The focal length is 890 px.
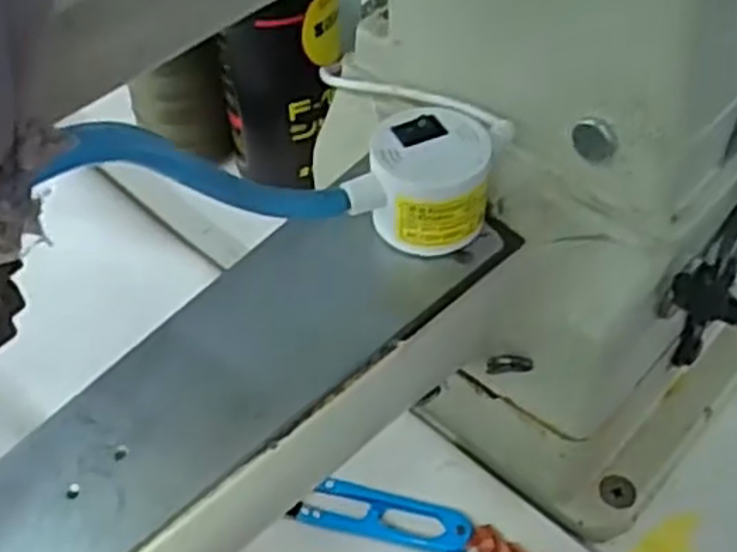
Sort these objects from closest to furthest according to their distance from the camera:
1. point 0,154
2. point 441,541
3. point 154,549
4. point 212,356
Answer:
point 0,154, point 154,549, point 212,356, point 441,541

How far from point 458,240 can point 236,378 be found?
0.080m

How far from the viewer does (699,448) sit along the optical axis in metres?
0.398

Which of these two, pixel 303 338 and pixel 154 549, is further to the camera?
pixel 303 338

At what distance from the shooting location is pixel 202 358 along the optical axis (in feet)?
0.829

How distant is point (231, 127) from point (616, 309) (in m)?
0.279

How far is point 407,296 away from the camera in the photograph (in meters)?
0.268

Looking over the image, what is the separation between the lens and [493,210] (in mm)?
293

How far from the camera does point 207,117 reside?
19.90 inches

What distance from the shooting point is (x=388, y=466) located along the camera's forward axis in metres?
0.376

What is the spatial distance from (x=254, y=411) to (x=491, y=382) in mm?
138

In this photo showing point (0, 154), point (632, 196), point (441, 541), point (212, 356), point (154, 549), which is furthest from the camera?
point (441, 541)

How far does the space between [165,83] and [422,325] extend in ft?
0.951

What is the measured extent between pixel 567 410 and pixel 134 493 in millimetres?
171

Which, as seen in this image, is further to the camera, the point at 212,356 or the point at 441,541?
the point at 441,541

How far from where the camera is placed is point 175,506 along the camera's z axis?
227mm

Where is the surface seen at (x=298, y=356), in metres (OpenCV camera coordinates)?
(-0.020, 0.023, 0.255)

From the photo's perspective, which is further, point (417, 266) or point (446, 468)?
point (446, 468)

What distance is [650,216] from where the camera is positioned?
0.918 ft

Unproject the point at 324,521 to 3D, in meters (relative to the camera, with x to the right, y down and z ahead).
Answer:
(-0.018, 0.099, 0.360)

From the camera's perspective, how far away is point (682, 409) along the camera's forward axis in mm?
408

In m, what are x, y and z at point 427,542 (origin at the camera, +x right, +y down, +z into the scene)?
(0.023, 0.105, 0.351)

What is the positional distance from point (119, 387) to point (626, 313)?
6.37 inches
